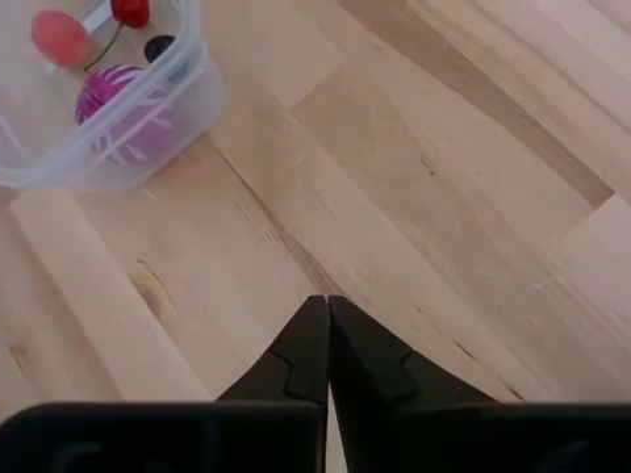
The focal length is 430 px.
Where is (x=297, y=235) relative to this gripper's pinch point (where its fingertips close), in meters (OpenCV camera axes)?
(-0.015, -0.020, 0.135)

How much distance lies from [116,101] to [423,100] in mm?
162

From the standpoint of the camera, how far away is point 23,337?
0.855 ft

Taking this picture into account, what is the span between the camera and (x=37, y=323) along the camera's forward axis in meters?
0.261

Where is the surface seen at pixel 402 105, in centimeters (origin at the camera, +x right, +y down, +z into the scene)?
(4.9, -7.5, 24.7)

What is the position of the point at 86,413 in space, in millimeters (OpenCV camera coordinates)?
(-19, 15, 34)

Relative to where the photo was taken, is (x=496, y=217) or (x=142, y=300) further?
(x=142, y=300)

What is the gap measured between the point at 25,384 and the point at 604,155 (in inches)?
14.10

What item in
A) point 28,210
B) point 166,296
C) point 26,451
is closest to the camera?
point 26,451

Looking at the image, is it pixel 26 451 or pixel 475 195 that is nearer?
pixel 26 451

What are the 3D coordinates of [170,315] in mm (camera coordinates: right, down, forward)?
(-86, 47, 249)

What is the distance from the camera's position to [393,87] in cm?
24.9

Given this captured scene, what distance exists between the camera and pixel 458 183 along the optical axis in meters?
0.236

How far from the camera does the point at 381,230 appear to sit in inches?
9.38

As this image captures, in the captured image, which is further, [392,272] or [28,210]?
[28,210]

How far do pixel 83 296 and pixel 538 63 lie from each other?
0.298 meters

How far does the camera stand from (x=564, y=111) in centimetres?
23.4

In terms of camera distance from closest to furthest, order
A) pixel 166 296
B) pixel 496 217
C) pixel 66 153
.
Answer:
pixel 66 153
pixel 496 217
pixel 166 296

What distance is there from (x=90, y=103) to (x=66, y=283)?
0.376 ft

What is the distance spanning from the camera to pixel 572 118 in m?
0.233

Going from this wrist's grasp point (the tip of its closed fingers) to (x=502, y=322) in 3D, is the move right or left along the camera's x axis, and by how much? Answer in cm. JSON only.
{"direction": "right", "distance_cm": 9.1}

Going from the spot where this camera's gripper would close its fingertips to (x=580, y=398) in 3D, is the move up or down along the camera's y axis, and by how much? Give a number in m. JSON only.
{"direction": "down", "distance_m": 0.060}

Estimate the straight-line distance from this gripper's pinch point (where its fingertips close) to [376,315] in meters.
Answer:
0.128

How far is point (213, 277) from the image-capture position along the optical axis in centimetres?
24.8

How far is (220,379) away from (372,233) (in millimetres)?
119

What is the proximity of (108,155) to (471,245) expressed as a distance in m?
0.191

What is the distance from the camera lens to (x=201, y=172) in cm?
25.9
